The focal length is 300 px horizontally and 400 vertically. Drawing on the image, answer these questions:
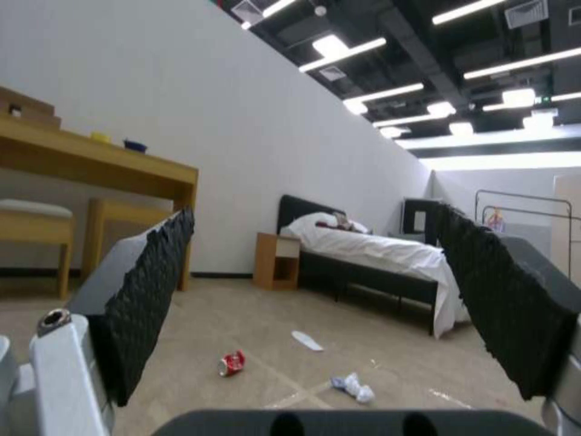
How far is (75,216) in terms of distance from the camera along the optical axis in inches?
86.09

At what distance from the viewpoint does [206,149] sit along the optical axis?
9.609 feet

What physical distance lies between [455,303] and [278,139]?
2261 millimetres

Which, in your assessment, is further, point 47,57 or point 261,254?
point 261,254

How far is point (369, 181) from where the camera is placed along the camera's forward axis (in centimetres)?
492.9

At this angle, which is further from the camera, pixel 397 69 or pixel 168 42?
pixel 397 69

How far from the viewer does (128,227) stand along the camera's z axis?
8.075 ft

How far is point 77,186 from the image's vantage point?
7.184 feet

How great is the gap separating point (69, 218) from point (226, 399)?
4.417 ft

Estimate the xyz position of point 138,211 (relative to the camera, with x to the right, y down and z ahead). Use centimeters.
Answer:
(-111.2, -2.9, 214.8)

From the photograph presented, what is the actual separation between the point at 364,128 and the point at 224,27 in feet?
8.437

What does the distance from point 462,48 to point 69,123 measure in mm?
6559

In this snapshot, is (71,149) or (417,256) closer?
(71,149)

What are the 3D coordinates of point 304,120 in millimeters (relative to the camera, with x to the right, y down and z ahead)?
(178, -947, 3866)

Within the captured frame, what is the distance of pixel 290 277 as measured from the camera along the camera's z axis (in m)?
3.163

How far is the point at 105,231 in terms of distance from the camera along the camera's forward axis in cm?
233.9

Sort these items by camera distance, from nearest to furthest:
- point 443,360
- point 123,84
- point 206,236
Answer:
point 443,360 < point 123,84 < point 206,236

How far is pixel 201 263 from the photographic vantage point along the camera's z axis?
290.9cm

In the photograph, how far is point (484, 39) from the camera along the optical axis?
5583mm

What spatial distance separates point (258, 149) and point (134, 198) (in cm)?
138.7

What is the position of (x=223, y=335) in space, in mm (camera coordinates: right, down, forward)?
(-370, 489, 1620)

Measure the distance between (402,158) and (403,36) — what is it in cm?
163.6

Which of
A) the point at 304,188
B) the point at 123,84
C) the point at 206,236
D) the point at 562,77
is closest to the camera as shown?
the point at 123,84
